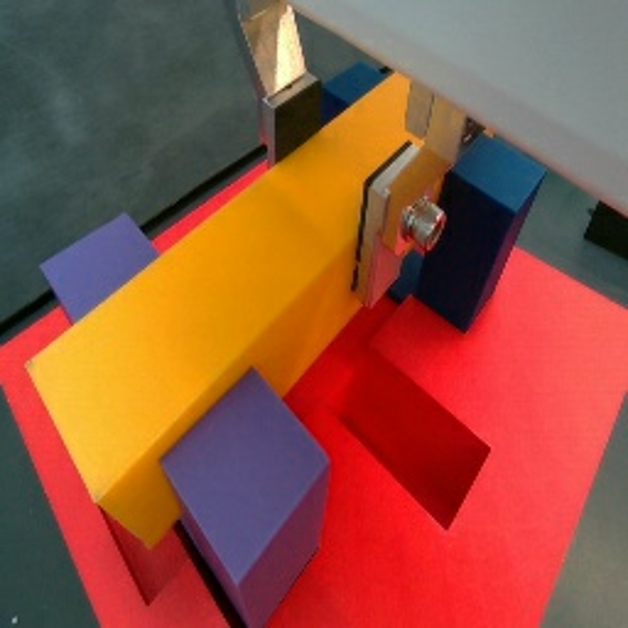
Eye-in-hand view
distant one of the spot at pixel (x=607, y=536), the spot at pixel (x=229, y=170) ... spot at pixel (x=229, y=170)
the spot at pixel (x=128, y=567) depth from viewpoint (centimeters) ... 14
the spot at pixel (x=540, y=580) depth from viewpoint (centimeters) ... 13
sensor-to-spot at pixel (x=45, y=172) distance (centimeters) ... 29
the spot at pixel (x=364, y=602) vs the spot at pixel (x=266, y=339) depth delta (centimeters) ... 2
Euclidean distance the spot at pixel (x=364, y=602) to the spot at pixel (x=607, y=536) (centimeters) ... 14
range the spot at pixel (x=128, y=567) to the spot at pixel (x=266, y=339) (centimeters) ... 9
